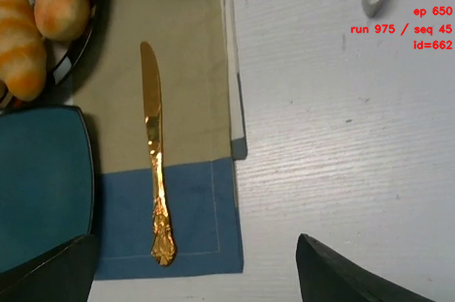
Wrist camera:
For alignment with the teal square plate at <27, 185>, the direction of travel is left.
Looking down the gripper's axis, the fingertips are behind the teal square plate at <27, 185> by 19.3 cm.
